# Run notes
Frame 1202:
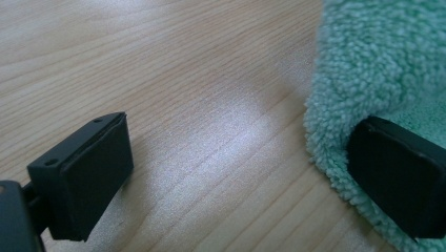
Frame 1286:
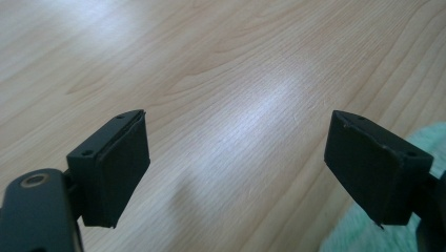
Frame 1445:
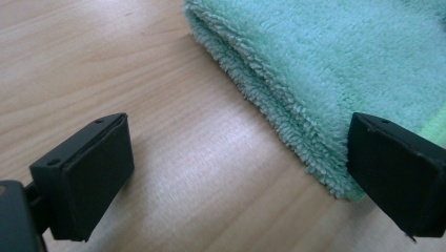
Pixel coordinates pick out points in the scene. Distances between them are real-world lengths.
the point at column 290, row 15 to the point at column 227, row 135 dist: 6.0 cm.
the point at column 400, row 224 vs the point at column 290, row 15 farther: The point at column 290, row 15.
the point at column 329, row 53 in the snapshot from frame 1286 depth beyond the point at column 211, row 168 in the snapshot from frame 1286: 3.5 cm.
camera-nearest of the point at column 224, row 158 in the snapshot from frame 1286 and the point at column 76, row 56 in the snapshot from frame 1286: The point at column 224, row 158 in the snapshot from frame 1286.
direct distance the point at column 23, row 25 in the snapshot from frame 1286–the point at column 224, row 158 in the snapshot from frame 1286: 21.1 cm.
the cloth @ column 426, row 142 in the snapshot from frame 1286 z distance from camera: 14.3 cm.
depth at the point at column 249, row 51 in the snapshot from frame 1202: 12.2 cm.
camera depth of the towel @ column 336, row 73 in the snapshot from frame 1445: 9.4 cm.
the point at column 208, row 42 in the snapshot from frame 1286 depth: 18.3 cm.
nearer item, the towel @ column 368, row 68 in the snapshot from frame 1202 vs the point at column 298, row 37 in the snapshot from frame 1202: The towel @ column 368, row 68 in the snapshot from frame 1202.
